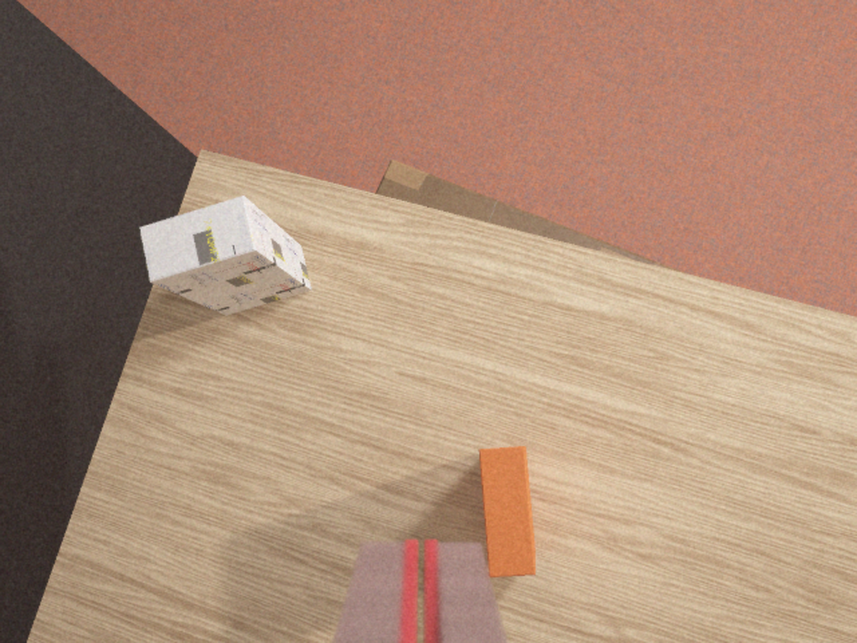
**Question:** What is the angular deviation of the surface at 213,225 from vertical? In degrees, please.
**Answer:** 90 deg

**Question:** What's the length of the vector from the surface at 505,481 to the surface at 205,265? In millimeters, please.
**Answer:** 206 millimeters

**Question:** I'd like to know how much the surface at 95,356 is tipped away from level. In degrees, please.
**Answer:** 90 deg

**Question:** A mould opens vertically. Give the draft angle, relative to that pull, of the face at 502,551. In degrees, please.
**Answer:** 90 deg

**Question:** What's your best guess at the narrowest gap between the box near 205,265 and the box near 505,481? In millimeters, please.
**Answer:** 165 millimeters

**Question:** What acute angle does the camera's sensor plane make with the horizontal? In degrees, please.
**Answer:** 12 deg

